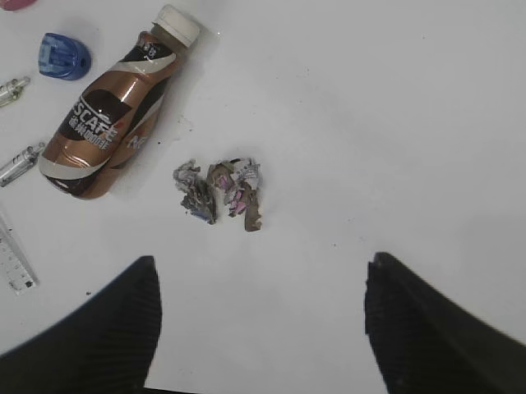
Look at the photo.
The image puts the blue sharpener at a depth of 34.3 cm.
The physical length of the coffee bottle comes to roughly 16.5 cm.
